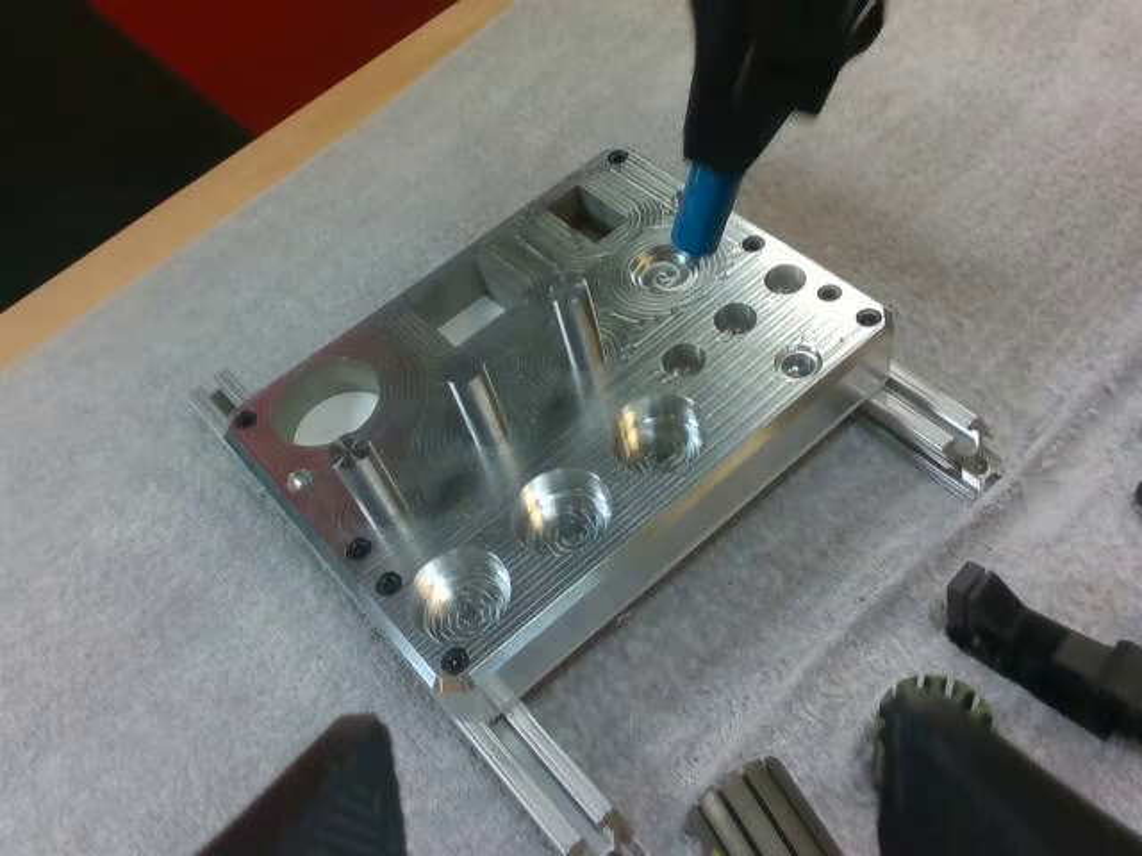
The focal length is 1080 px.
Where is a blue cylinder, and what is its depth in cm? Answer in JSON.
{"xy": [711, 191], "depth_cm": 33.3}
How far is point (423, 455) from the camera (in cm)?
44.0
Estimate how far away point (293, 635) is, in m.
0.463
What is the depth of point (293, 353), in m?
0.559
